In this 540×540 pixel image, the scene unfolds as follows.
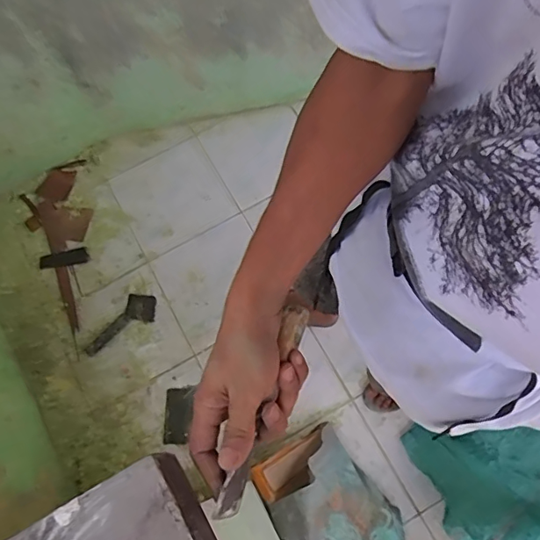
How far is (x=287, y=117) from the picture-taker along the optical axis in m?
1.48

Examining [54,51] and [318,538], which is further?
[54,51]

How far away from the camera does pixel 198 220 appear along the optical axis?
1.46m

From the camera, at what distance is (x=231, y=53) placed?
122.3 centimetres

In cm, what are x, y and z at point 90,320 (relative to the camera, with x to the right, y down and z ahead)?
(-49.1, 13.9, 137.9)

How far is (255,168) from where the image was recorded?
148.2cm

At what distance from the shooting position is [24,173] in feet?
4.84

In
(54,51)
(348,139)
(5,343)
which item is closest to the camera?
(348,139)

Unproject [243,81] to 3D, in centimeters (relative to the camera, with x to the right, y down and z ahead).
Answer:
(-6.9, -50.2, 133.4)

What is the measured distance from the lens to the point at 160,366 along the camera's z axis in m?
1.33

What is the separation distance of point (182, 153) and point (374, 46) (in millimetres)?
1188

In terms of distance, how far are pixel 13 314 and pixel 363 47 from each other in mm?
1322

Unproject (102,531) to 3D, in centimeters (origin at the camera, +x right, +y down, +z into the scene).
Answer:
(-12.2, 19.0, 36.6)

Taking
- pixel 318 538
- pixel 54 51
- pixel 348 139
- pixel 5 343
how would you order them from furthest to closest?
pixel 5 343 > pixel 54 51 > pixel 318 538 > pixel 348 139

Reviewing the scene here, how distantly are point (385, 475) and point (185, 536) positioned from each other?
95.5 cm

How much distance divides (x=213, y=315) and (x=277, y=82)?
0.66 m

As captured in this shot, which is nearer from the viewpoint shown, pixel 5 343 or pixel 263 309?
pixel 263 309

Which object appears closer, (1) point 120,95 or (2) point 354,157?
(2) point 354,157

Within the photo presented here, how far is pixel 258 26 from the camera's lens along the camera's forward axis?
3.874 feet

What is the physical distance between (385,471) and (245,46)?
1.09 m

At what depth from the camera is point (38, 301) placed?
1.41 meters

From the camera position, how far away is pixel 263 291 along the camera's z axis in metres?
0.40

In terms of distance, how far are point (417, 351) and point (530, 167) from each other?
25.9cm
